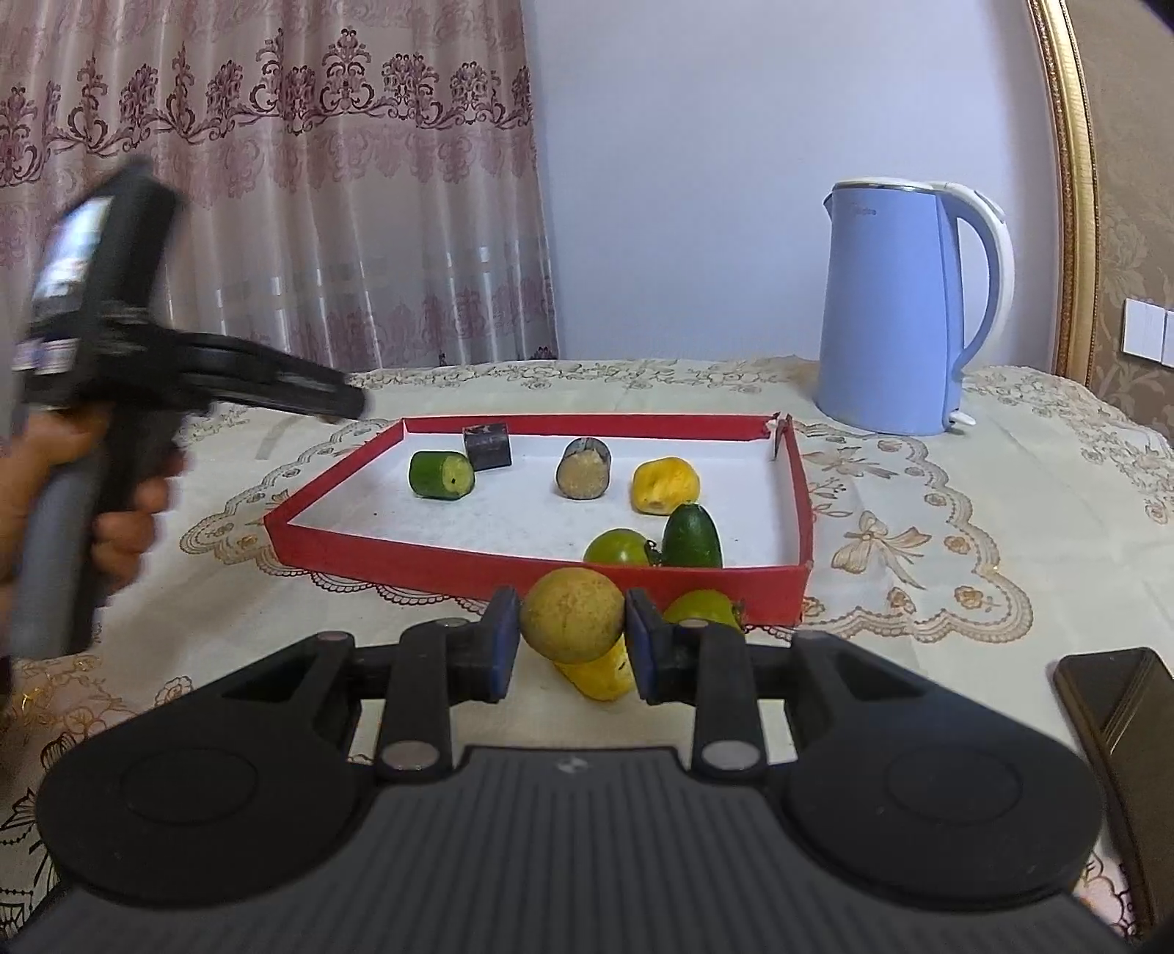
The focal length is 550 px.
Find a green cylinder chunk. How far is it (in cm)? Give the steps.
Pixel: (441, 475)
Endpoints: (408, 475), (474, 475)
Size in pixels = 474 − 408 = 66 px
Real size ≈ 4.7 cm
Depth = focal length × real size / size in pixels = 550 × 4.7 / 66 = 39.2 cm
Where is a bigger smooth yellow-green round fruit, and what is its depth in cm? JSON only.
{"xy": [573, 615], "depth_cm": 12.5}
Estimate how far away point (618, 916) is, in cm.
3.4
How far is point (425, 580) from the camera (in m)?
0.28
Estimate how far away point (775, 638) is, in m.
0.23
